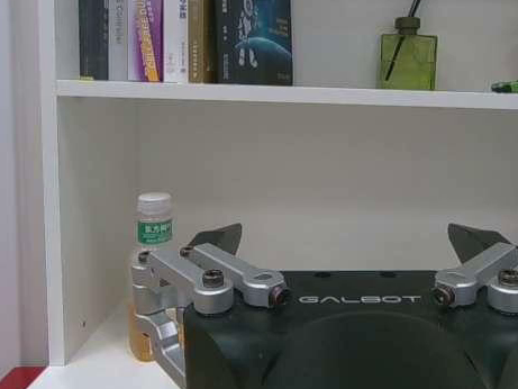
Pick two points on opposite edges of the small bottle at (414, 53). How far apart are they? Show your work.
Actual span ≈ 8.8 cm
Endpoints: (381, 52), (436, 54)
Apparent span = √((436 − 381)² + (54 − 52)²) = 55 px
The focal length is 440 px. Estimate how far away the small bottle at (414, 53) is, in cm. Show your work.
Distance from the camera = focal length × actual span ÷ apparent span = 440 × 8.8 ÷ 55 = 70.4 cm
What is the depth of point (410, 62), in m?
0.71
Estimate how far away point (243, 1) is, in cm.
57.6
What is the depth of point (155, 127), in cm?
74.4
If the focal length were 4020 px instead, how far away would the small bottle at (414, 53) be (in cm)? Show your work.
Distance from the camera = focal length × actual span ÷ apparent span = 4020 × 8.8 ÷ 55 = 643.2 cm
